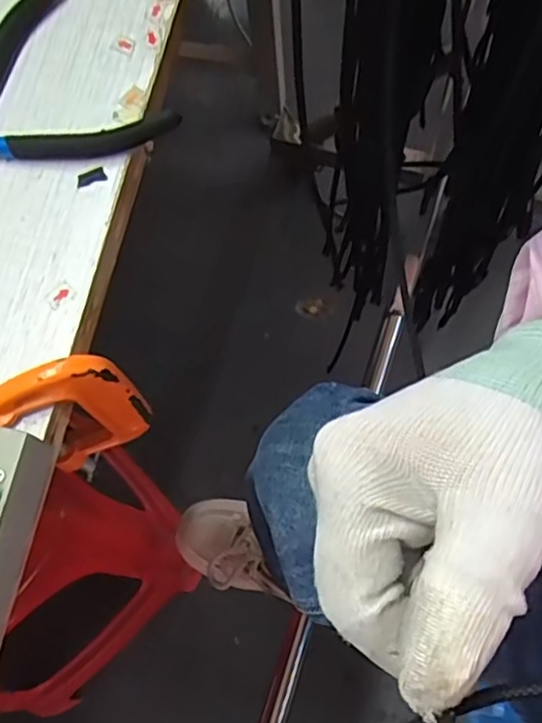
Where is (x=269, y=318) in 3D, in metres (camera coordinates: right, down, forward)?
(-0.002, -0.072, 1.179)

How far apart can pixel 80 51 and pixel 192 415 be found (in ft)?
2.535

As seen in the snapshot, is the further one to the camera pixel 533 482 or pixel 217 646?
pixel 217 646

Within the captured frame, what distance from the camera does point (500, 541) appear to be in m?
0.145

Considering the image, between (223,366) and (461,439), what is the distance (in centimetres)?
94.9

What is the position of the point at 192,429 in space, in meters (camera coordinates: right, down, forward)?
(-0.131, 0.117, 1.073)

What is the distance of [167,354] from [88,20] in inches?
29.40

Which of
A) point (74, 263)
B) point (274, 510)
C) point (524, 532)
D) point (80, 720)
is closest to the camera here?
point (524, 532)

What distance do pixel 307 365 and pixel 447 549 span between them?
39.85 inches

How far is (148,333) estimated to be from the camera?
106.6cm

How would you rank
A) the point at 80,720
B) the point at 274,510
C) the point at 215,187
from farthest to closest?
1. the point at 215,187
2. the point at 80,720
3. the point at 274,510

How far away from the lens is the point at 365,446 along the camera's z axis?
16.4 centimetres

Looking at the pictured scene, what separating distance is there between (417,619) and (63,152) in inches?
10.34

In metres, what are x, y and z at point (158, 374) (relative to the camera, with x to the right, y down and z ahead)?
(-0.185, 0.024, 1.065)

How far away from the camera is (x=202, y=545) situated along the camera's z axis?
2.401 feet

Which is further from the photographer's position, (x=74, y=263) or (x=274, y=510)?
(x=274, y=510)

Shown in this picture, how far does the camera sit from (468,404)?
0.168 m

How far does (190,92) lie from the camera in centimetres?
120.7

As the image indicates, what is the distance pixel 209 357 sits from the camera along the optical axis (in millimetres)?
1101

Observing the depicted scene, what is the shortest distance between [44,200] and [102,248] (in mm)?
38

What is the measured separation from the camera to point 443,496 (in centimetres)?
15.6

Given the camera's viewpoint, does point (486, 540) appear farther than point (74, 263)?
No

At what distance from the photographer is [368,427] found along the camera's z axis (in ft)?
0.550
